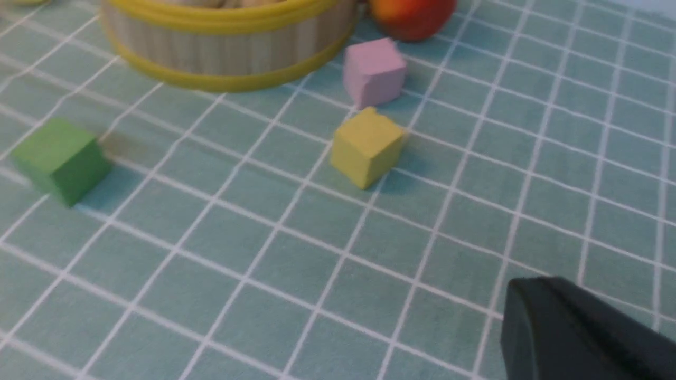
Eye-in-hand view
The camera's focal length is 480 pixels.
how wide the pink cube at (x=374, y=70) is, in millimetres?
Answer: 52 millimeters
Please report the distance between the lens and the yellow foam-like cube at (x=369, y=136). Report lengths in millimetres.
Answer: 317 millimeters
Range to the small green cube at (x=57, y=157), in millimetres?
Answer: 290 millimeters
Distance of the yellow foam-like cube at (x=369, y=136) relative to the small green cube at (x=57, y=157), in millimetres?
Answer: 192 millimeters
